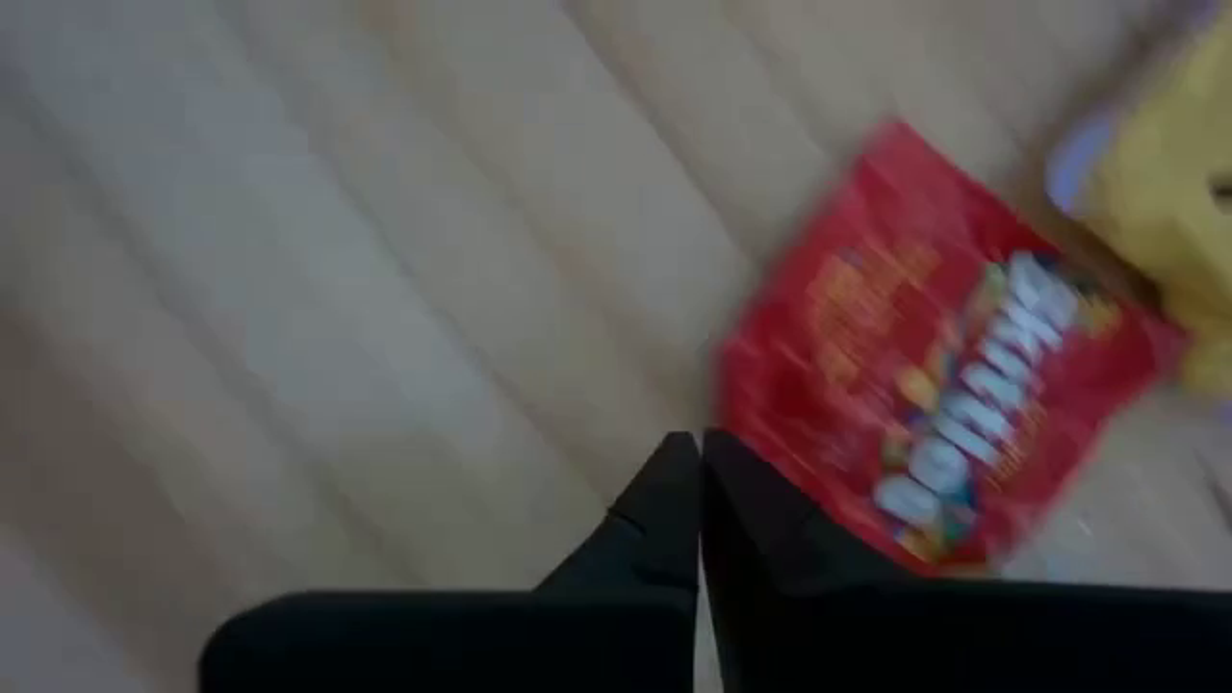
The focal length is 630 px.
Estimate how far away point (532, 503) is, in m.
0.12
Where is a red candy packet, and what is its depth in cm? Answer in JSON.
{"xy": [934, 362], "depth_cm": 12.6}
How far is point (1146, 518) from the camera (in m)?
0.13
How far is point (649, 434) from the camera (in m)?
0.13
